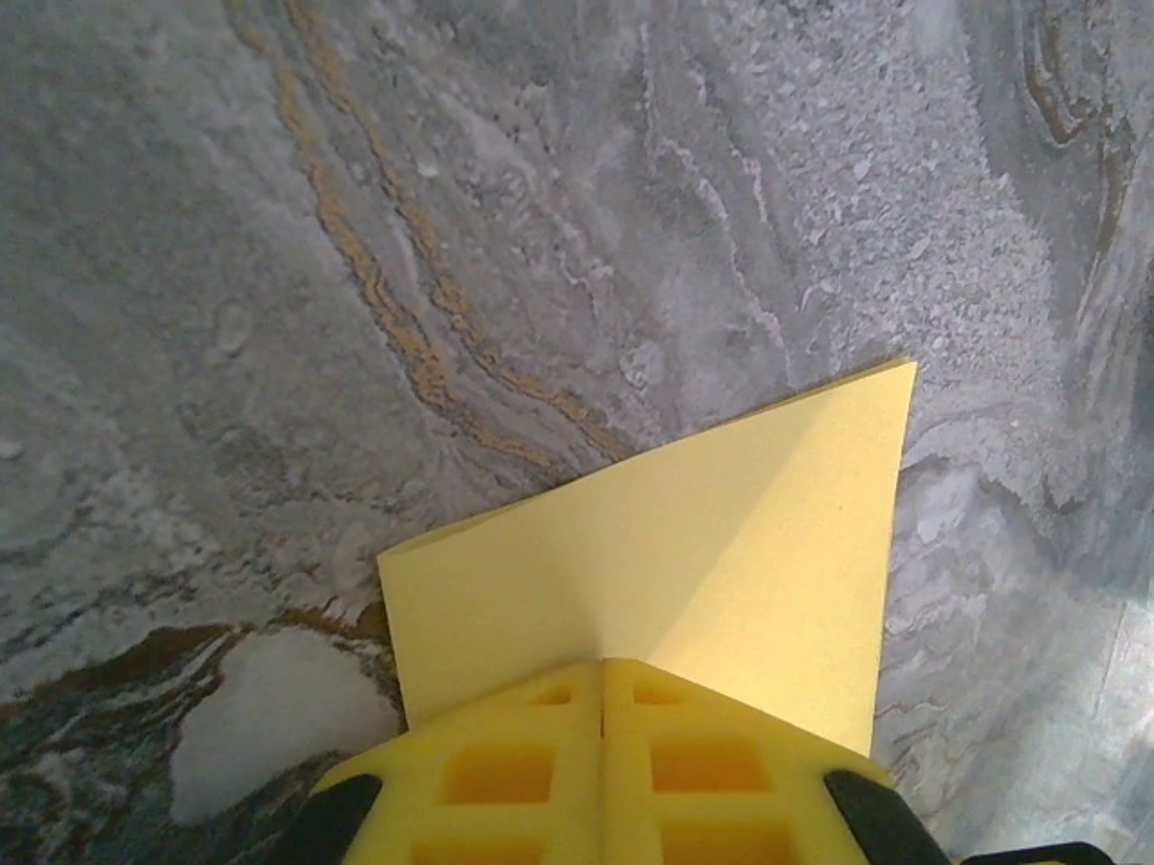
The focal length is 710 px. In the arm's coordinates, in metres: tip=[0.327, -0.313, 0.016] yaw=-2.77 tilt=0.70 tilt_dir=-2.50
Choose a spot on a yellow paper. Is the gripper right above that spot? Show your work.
Yellow paper: at (718, 557)
Where the gripper would land: (589, 695)
Offset right in the image ≈ 0.024 m
Offset up in the image ≈ 0.013 m
Image right, in the arm's axes = (cos(yaw), sin(yaw)) = (cos(-2.77), sin(-2.77)) = (-0.932, -0.363)
Image up, in the arm's axes = (-sin(yaw), cos(yaw)) = (0.363, -0.932)
Move = offset right × image right + offset up × image up = 0.024 × (-0.932, -0.363) + 0.013 × (0.363, -0.932) = (-0.018, -0.021) m
Goal = tip + move = (0.327, -0.313) + (-0.018, -0.021) = (0.309, -0.334) m
Distance to move = √((-0.018)² + (-0.021)²) = 0.028 m
Lined up (within 0.02 m)? 0.028 ≥ 0.02, so no
